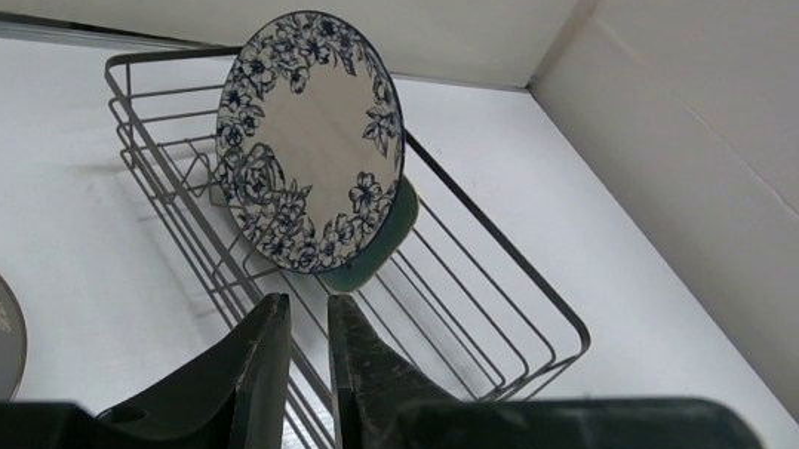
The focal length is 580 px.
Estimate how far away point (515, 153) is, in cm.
86.0
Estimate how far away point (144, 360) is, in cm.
43.6
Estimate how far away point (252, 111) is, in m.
0.525
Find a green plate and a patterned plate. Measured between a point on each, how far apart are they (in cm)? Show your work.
Green plate: pixel (346, 279), depth ≈ 49.0 cm
Patterned plate: pixel (310, 126), depth ≈ 48.5 cm
Difference across the image ≈ 13.1 cm
Depth difference = 49.0 − 48.5 = 0.5 cm
Straight-line distance = √(difference across the image² + depth difference²) = √(13.1² + 0.5²) = 13.1 cm
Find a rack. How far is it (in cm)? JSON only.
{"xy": [475, 316], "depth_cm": 60.1}
